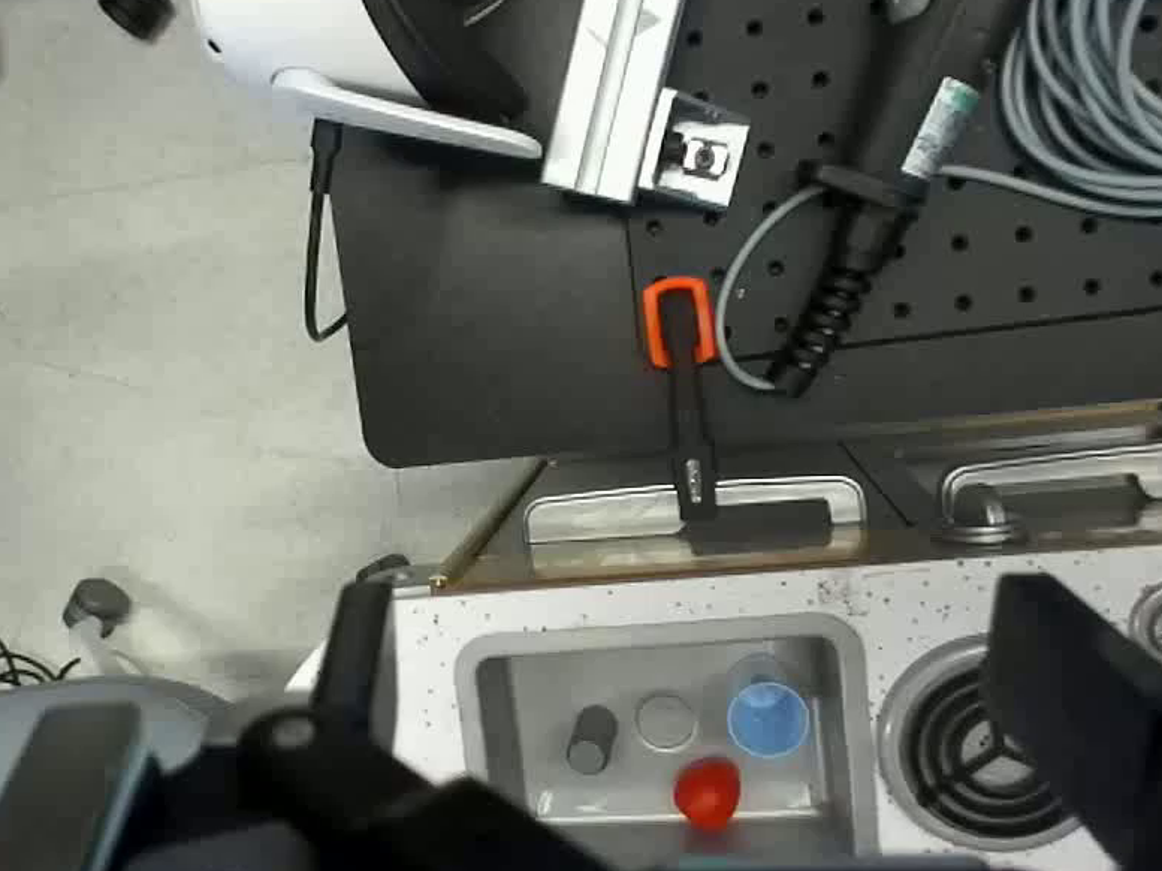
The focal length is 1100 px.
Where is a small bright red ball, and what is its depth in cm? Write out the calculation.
Location: (706, 795)
Edge pixels: (706, 758), (706, 832)
Size in pixels = 832 − 758 = 74 px
Actual size ≈ 5.0 cm
Depth = focal length × actual size ÷ size in pixels = 1100 × 5.0 ÷ 74 = 74.3 cm
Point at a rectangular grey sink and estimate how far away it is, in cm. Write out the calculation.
Location: (652, 641)
Edge pixels: (466, 760), (870, 734)
Size in pixels = √((870 − 466)² + (760 − 734)²) = 405 px
Actual size ≈ 25.6 cm
Depth = focal length × actual size ÷ size in pixels = 1100 × 25.6 ÷ 405 = 69.5 cm
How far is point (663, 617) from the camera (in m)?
0.68
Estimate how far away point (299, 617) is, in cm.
137.1
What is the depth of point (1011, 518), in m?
0.68
